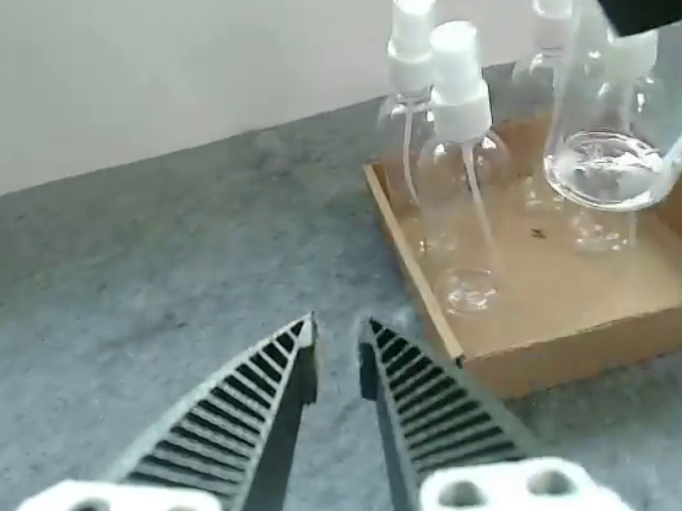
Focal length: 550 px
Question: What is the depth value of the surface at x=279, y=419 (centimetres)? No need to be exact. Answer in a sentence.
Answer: The depth is 10cm.

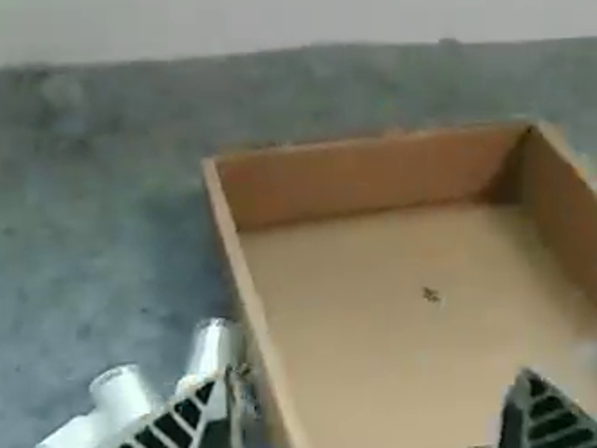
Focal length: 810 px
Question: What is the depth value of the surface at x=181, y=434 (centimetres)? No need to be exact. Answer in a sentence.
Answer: The depth is 12cm.

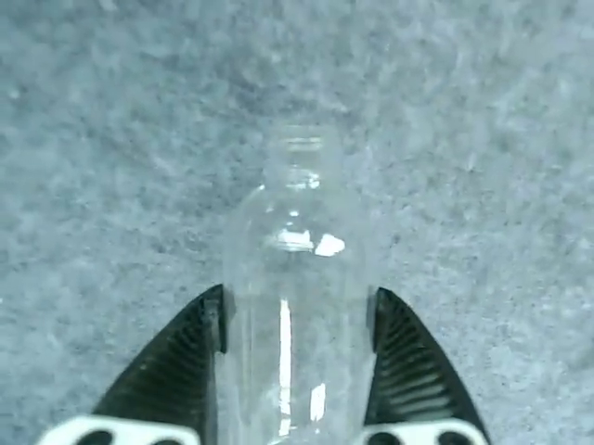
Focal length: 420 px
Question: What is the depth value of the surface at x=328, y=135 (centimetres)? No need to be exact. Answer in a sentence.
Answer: The depth is 13cm.

